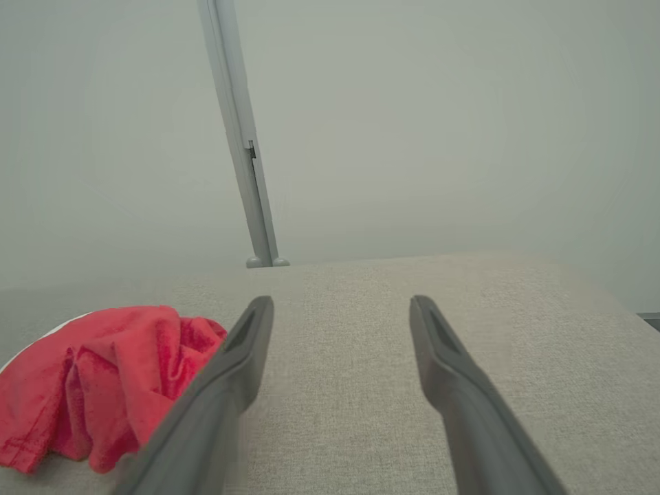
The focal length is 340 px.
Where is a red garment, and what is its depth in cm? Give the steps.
Location: (86, 390)
Endpoints: (11, 467), (173, 310)
Size in the image = √((173 − 11)² + (467 − 310)²) = 226 px
Actual size ≈ 14.3 cm
Depth = focal length × actual size / size in the image = 340 × 14.3 / 226 = 21.5 cm
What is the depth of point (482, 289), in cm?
39.8
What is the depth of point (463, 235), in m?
0.75
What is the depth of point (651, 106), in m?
0.60
